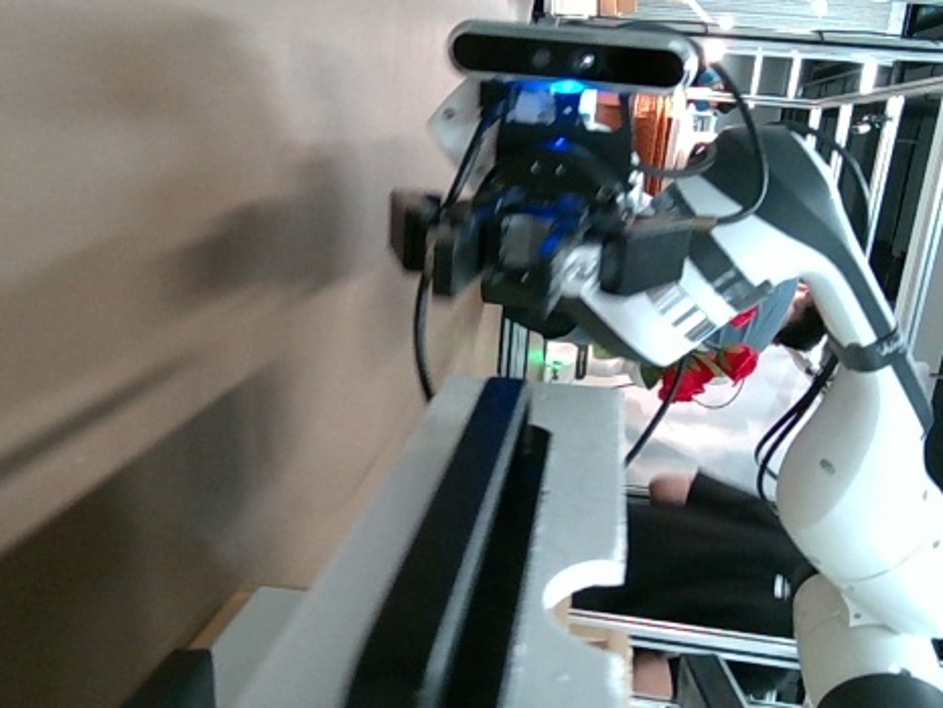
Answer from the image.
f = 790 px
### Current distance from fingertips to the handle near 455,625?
approximately 1.2 centimeters

